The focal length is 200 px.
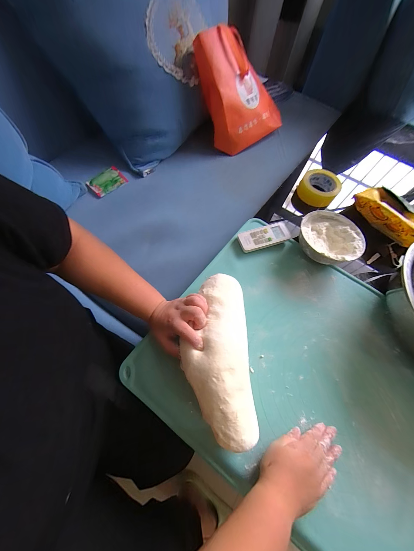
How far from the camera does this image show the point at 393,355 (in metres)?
0.402

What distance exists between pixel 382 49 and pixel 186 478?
1.734 metres

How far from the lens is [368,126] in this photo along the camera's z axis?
88.2cm

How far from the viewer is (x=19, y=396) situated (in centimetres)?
16.8

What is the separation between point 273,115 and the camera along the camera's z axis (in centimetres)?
77.3

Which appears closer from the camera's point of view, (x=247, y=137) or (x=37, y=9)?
(x=37, y=9)

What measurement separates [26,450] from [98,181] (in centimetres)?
67.7

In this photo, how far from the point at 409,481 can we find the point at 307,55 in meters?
2.052

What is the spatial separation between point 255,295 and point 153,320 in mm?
230

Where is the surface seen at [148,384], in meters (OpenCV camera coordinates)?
(-0.108, 0.200, 0.359)

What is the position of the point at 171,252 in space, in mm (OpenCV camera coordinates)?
(-99, -63, 538)

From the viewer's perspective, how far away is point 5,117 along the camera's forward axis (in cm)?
45.8

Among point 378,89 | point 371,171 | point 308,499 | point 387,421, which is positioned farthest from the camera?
point 371,171

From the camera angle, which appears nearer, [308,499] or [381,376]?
[308,499]

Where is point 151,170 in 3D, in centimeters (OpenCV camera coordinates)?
(-18.9, -35.6, 65.9)

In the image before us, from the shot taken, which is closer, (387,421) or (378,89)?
(387,421)

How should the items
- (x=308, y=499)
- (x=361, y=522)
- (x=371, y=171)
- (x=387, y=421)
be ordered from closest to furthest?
(x=308, y=499)
(x=361, y=522)
(x=387, y=421)
(x=371, y=171)

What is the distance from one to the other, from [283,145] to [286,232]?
45.6 centimetres

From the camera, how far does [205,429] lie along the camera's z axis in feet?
1.092

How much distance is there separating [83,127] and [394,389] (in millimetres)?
1103

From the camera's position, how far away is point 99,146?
0.694 m

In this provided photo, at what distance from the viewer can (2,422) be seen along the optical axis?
0.153 meters

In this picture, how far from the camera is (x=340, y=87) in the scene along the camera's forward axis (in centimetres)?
104.9
